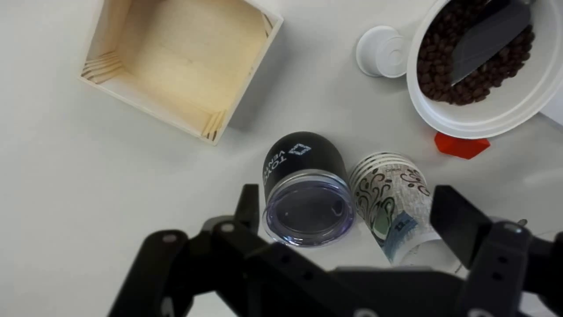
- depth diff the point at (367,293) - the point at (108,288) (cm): -39
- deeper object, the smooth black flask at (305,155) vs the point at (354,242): point at (354,242)
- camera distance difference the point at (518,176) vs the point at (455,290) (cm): 33
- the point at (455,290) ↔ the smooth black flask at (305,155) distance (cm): 21
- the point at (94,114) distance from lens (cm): 35
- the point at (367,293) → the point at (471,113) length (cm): 32
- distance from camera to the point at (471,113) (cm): 34
